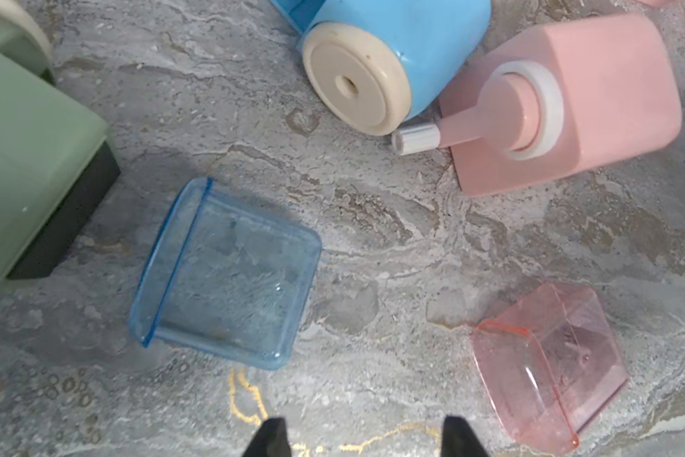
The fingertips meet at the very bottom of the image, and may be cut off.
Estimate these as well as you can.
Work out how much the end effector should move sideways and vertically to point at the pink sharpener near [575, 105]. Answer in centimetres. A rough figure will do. right 7, then up 4
